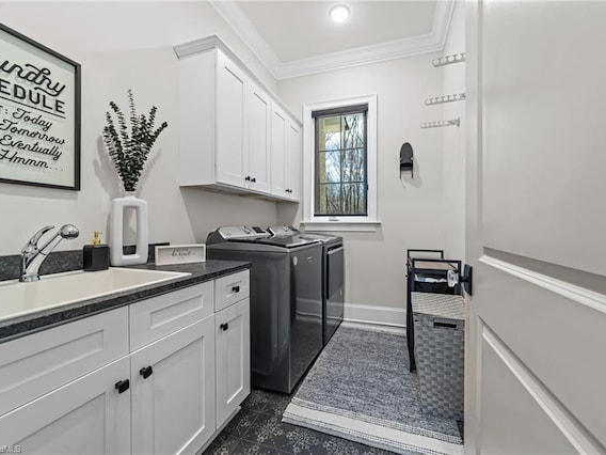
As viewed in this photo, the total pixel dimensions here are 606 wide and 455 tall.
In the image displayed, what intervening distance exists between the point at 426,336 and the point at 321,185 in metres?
2.11

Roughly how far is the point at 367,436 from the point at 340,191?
230cm

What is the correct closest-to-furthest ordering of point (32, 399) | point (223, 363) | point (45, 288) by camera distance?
point (32, 399)
point (45, 288)
point (223, 363)

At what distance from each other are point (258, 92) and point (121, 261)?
1662 mm

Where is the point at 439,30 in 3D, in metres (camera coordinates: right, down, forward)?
(1.29, -1.86, 2.42)

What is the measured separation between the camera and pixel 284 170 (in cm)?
276

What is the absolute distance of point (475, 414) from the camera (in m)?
0.76

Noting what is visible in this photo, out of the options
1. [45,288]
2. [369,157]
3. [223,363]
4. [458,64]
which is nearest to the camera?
[45,288]

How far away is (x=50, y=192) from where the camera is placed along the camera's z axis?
1.21m

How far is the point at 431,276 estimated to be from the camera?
6.05 feet

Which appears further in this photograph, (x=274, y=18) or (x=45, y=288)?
(x=274, y=18)

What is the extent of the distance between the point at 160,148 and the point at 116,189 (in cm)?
40

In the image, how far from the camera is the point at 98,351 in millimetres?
816

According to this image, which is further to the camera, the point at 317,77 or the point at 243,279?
the point at 317,77

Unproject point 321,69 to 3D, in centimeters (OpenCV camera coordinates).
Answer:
(23, -181, 302)

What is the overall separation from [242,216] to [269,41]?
1820 millimetres

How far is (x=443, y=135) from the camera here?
2542mm

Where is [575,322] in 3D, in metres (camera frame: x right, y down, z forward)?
(0.38, 0.13, 0.35)

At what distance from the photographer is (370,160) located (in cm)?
287

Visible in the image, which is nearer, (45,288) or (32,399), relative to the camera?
(32,399)

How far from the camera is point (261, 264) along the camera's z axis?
1.72 m

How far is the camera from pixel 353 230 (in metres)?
2.95

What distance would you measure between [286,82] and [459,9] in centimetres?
189
